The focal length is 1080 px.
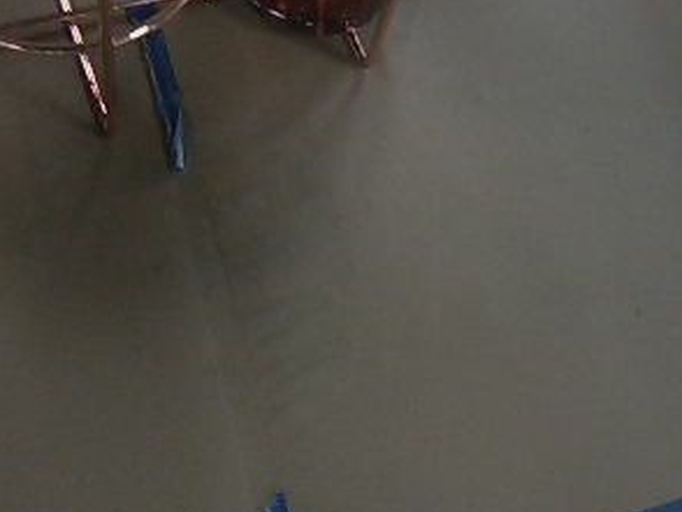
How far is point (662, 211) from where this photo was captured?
1.198 ft

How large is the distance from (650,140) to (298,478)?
0.17 meters

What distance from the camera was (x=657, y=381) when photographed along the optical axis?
1.132ft

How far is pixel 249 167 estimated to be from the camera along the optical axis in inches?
13.69

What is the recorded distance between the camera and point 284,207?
34.5 cm

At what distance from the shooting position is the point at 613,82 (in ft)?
1.24

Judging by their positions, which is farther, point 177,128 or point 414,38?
point 414,38

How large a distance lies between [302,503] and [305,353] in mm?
45

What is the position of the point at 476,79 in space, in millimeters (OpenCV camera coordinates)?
(47, -61, 371)

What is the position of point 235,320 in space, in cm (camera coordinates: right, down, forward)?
(-3.2, 2.0, 33.1)

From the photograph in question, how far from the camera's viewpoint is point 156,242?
1.101 ft

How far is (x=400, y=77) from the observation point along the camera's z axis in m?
0.37

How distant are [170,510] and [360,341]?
2.94 inches

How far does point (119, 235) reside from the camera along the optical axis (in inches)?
13.17

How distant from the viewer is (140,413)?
12.55 inches

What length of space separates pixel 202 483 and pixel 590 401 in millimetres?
122

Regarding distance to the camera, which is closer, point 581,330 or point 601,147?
point 581,330

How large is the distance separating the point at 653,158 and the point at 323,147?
0.382 ft

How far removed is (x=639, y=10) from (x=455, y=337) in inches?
5.79

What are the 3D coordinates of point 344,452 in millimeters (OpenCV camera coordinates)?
(1, 59, 323)
